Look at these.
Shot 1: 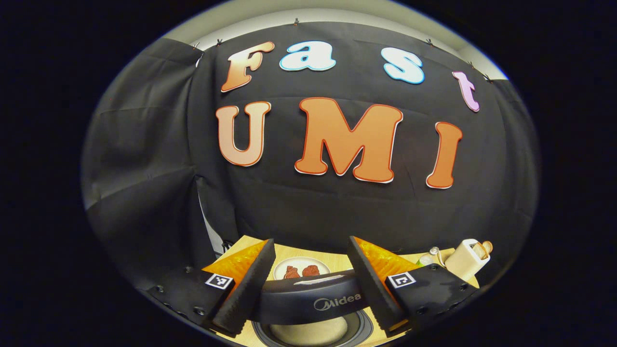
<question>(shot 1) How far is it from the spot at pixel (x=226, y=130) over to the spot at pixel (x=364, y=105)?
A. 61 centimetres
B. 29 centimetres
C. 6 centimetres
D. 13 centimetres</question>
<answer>A</answer>
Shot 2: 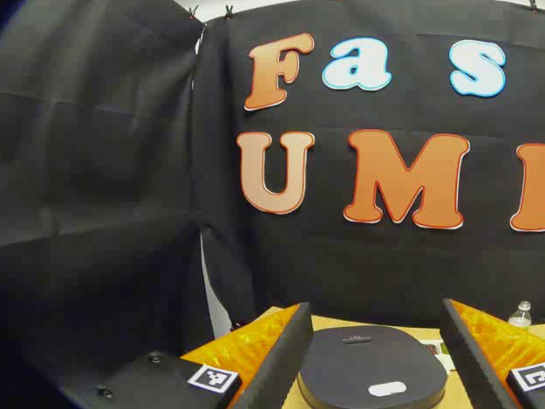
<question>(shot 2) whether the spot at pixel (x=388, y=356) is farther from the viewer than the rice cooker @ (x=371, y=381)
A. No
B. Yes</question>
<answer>B</answer>
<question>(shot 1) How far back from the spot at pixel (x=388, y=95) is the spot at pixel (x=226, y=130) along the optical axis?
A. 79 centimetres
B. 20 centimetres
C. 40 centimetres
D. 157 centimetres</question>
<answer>B</answer>
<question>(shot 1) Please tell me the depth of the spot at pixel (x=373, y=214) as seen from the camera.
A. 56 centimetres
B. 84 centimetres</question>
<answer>A</answer>
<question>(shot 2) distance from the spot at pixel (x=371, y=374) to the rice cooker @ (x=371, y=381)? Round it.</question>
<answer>2 centimetres</answer>
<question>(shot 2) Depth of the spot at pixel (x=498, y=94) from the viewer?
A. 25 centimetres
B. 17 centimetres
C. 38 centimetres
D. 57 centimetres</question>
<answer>D</answer>
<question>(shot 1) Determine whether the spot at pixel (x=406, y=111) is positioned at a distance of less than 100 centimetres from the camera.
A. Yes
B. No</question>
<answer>A</answer>
